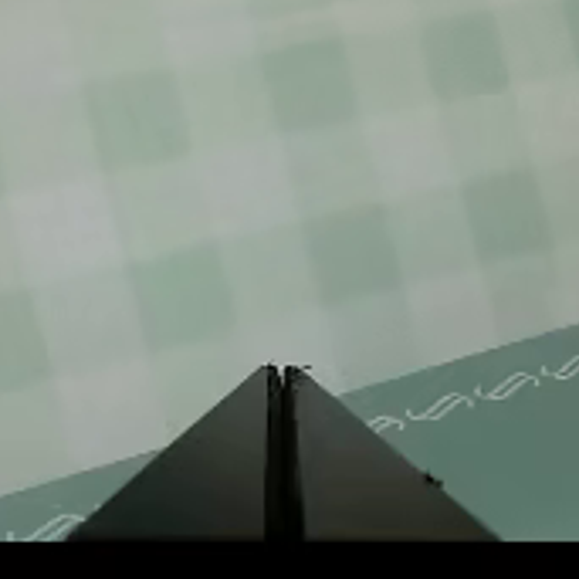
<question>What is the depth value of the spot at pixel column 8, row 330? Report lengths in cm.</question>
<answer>About 32.6 cm.</answer>
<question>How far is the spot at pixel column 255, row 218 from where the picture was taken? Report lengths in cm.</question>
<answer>About 35.0 cm.</answer>
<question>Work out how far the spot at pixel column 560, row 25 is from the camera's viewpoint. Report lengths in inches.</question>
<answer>About 15.2 in.</answer>
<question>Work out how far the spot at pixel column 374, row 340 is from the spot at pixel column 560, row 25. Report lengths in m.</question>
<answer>About 0.178 m.</answer>
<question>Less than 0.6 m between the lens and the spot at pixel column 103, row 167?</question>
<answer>Yes.</answer>
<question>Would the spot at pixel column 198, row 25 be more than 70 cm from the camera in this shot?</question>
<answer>No.</answer>
